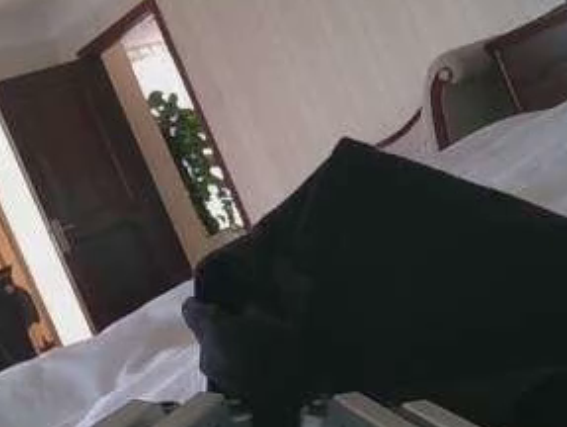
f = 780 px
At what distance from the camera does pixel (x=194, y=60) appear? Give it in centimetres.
477.4 cm from the camera.

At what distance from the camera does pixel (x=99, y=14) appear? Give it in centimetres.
511.3 cm from the camera.

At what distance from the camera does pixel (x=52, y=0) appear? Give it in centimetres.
518.8 cm from the camera.

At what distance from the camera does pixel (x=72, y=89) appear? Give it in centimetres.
521.0 cm from the camera.

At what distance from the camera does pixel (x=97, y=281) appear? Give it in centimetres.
500.5 cm from the camera.

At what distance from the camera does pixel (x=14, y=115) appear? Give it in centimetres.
489.0 cm from the camera.

